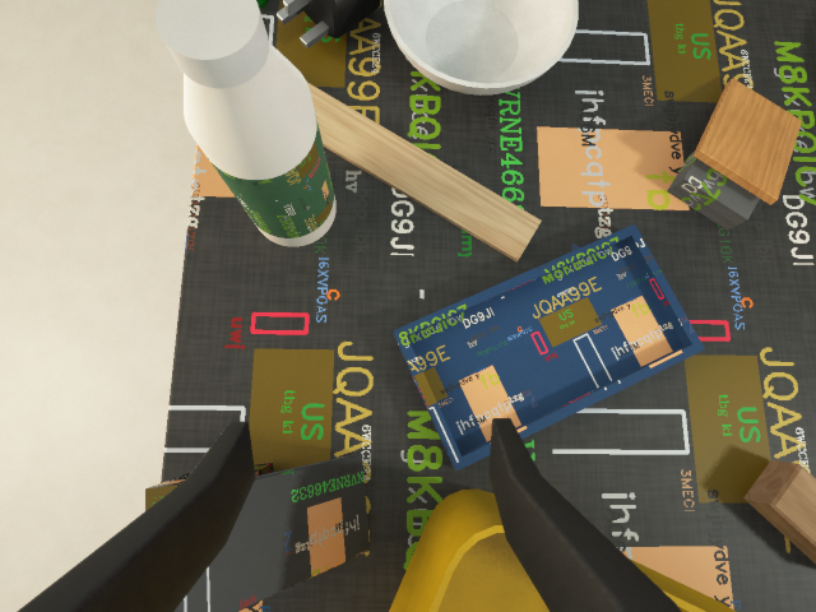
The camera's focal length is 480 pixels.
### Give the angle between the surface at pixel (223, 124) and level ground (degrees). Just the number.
68

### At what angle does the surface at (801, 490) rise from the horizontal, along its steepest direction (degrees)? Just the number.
0

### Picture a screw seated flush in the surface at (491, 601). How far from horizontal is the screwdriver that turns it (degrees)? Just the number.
90

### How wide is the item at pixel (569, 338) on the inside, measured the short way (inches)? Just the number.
2.7

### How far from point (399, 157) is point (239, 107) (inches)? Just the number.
5.5

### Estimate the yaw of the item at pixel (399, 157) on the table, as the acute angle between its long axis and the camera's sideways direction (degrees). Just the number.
32

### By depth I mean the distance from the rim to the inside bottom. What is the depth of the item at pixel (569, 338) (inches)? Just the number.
0.3

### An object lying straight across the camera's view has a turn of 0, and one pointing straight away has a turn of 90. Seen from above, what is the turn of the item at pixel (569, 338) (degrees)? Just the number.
24

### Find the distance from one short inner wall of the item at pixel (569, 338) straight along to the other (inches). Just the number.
5.6

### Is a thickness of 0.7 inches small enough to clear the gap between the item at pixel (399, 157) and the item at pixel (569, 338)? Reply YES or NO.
NO

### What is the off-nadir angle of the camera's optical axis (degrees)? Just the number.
12

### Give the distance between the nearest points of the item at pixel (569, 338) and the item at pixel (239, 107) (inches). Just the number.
2.8

